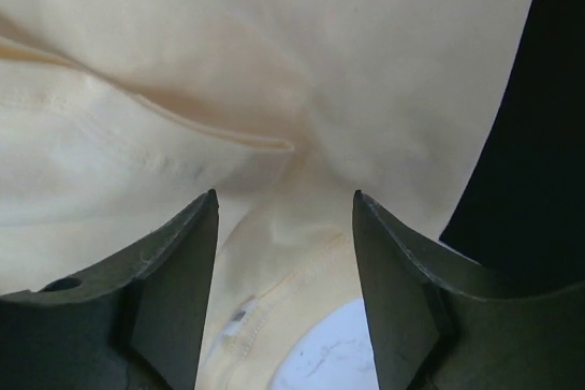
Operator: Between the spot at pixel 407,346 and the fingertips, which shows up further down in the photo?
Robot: the spot at pixel 407,346
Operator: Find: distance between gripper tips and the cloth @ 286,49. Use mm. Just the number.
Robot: 56
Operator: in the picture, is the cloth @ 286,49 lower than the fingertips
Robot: no
